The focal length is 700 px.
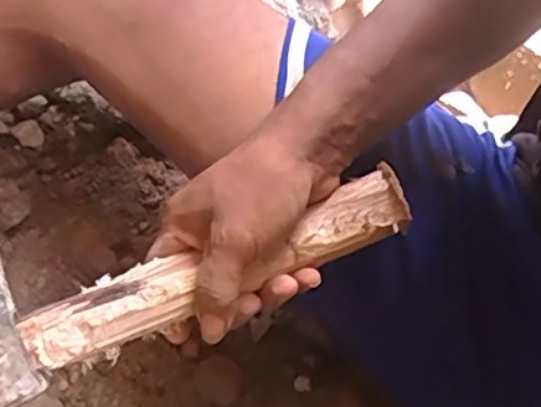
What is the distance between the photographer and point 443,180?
466 mm

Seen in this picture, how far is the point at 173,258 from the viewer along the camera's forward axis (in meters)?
0.406

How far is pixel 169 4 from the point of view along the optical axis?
0.479 metres

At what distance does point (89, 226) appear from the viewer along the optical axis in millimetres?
630

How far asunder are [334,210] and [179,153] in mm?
131

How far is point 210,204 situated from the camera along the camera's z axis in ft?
1.278

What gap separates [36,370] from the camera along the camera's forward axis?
0.393m

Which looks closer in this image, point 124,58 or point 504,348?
point 504,348

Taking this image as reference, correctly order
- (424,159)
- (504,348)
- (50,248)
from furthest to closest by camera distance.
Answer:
(50,248) > (424,159) > (504,348)

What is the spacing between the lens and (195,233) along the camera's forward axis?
1.299 ft

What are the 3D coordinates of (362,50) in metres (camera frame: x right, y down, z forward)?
(0.053, -0.088, 0.402)

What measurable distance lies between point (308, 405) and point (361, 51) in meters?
0.297

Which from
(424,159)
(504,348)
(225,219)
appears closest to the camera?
(225,219)

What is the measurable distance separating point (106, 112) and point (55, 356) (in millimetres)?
294

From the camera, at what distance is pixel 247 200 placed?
375 mm

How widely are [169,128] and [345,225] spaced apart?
147mm

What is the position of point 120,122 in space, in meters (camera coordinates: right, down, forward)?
(-0.139, -0.075, 0.641)

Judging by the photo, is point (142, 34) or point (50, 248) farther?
point (50, 248)

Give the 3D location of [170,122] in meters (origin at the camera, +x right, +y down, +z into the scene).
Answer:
(-0.069, -0.056, 0.476)

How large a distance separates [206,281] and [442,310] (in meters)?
0.158

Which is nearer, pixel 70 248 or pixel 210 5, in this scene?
pixel 210 5

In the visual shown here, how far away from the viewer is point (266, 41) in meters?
0.481

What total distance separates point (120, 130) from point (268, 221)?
0.312 m
